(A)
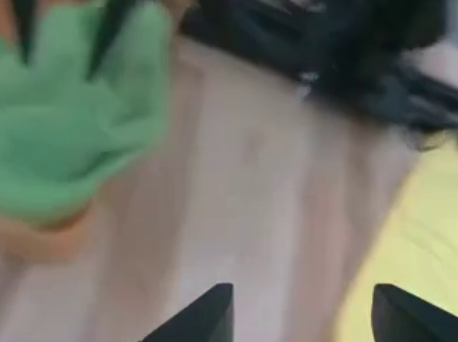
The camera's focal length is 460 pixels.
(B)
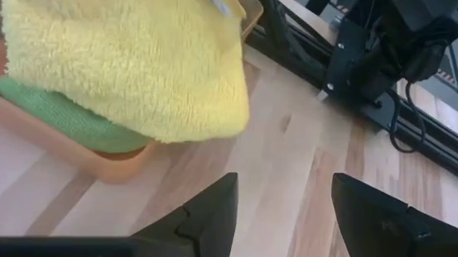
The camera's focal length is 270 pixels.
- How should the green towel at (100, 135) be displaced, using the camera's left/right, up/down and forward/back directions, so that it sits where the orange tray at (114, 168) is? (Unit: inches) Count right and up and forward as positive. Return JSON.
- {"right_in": 0.0, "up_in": -1.0, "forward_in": 0.7}
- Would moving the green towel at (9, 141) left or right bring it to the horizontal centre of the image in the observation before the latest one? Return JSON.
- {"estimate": "right"}
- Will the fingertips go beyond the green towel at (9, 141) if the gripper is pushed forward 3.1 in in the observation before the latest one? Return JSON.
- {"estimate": false}
